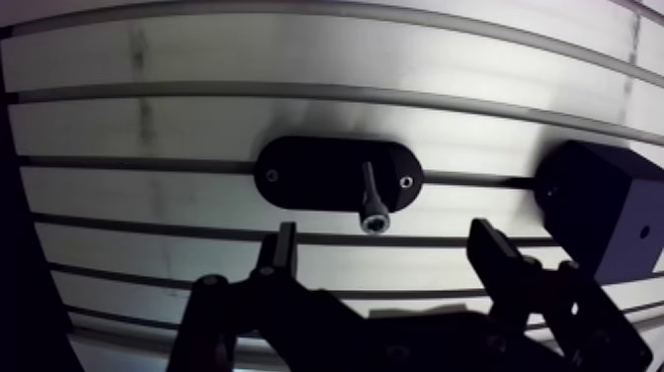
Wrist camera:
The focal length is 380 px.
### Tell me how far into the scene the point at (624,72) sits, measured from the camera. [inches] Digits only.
8.3

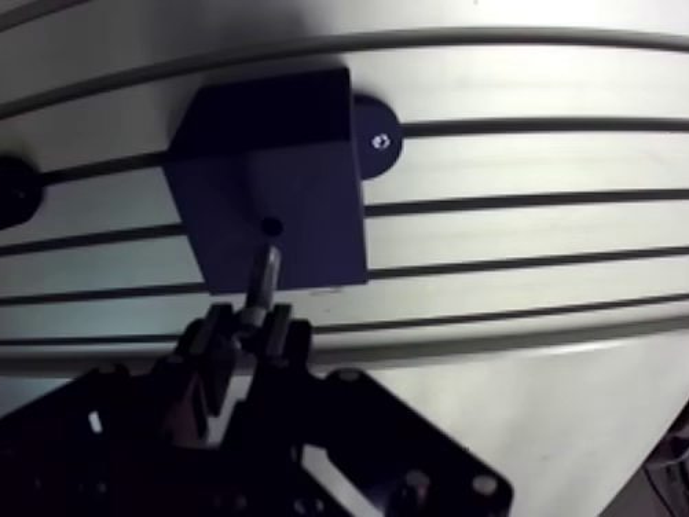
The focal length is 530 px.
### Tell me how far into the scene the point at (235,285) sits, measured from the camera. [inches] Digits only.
9.3

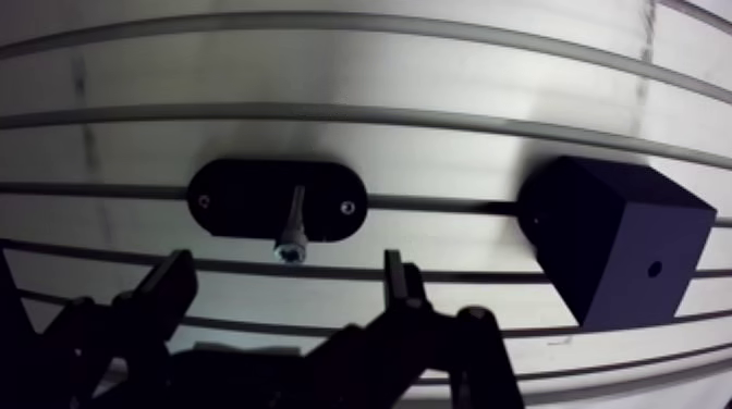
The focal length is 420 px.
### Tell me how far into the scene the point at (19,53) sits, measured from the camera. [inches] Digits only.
7.7

